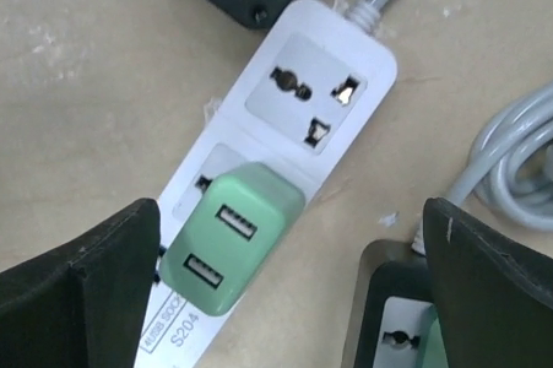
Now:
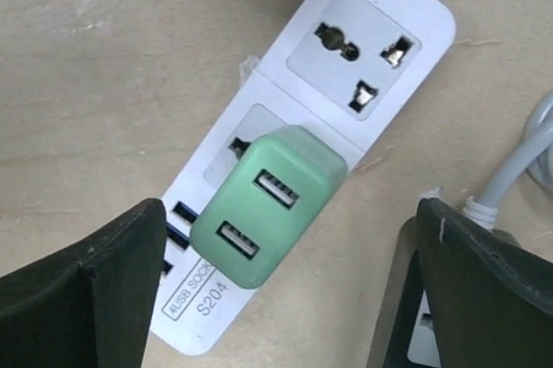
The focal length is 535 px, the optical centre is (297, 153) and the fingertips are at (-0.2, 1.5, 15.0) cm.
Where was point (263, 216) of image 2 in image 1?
[226, 248]
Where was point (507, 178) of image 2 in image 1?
[457, 200]
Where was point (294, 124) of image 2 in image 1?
[255, 161]
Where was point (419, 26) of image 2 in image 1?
[365, 67]
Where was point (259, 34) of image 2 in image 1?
[219, 79]
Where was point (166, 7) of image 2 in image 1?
[132, 57]
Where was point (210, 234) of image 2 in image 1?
[178, 267]
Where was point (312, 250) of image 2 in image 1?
[280, 278]
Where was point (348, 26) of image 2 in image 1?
[300, 69]
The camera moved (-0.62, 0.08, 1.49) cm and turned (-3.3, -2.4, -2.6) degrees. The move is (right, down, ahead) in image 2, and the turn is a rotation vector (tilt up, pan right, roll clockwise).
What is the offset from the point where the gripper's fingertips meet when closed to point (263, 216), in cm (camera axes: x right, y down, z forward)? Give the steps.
In image 1: (226, 248)
Lens distortion: small
Corrected for the turn = (226, 248) rotated by (3.3, 2.4, 2.6) degrees = (246, 213)
Parallax in x = 246 - 263 = -17 px
Pixels from centre = 246 - 297 = -51 px
Depth = (focal length * move right - pixels from centre * move ahead) / parallax = (535 * (-0.62) - (-51) * 1.49) / (-17) = (-331.7 - (-75.99)) / (-17) = -255.71 / (-17) = 15.0 cm
Right of the camera = (x - centre x) * depth / focal length = (263 - 297) * 15.0 / 535 = -1.0 cm
Down from the camera = (y - centre y) * depth / focal length = (216 - 153) * 15.0 / 535 = 1.8 cm
From the fingertips = (right, down, depth) - fingertips = (-1.0, 1.8, 15.0) - (-0.2, 1.5, 15.0) = (-0.8, 0.3, 0.0) cm
Between the fingers? yes
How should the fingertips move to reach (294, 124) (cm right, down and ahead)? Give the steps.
In image 1: (255, 161)
Lens distortion: small
Corrected for the turn = (255, 161) rotated by (3.3, 2.4, 2.6) degrees = (278, 129)
Parallax in x = 278 - 294 = -16 px
Pixels from centre = 278 - 297 = -19 px
Depth = (focal length * move right - pixels from centre * move ahead) / parallax = (535 * (-0.62) - (-19) * 1.49) / (-16) = (-331.7 - (-28.31)) / (-16) = -303.39 / (-16) = 19.0 cm
Right of the camera = (x - centre x) * depth / focal length = (294 - 297) * 19.0 / 535 = -0.1 cm
Down from the camera = (y - centre y) * depth / focal length = (124 - 153) * 19.0 / 535 = -1.0 cm
From the fingertips = (right, down, depth) - fingertips = (-0.1, -1.0, 19.0) - (-0.2, 1.5, 15.0) = (0.1, -2.5, 4.0) cm
Between the fingers? no
